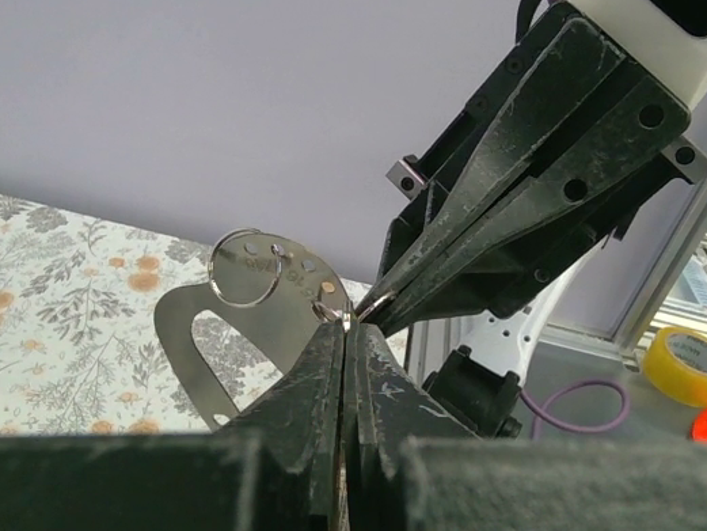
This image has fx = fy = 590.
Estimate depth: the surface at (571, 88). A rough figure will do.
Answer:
Approximately 18 cm.
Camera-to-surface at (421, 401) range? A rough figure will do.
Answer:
Approximately 9 cm.
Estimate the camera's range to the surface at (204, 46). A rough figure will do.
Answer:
Approximately 70 cm.
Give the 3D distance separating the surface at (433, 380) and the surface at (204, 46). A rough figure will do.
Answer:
Approximately 48 cm.
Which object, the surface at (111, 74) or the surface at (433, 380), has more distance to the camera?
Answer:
The surface at (111, 74).
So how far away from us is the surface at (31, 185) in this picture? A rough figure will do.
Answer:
Approximately 85 cm.
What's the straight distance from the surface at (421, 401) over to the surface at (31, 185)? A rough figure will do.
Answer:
Approximately 91 cm.
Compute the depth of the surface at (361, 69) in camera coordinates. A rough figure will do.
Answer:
Approximately 69 cm.
